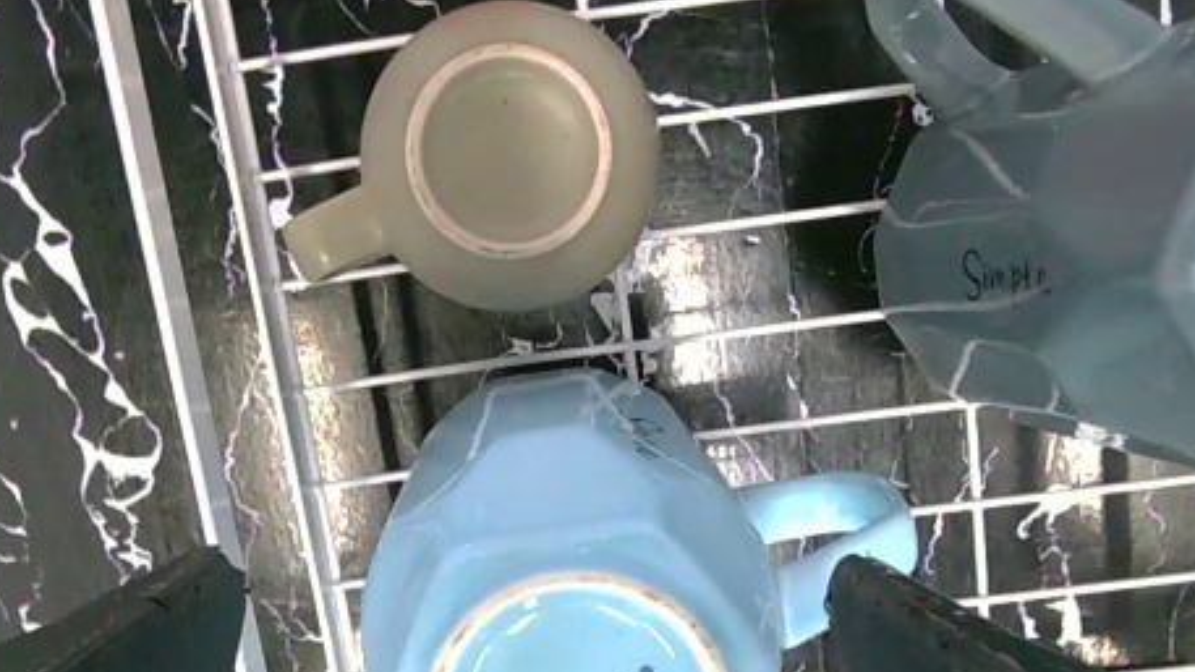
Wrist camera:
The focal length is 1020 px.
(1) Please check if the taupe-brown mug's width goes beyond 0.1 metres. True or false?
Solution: false
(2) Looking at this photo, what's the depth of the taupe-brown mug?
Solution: about 0.194 metres
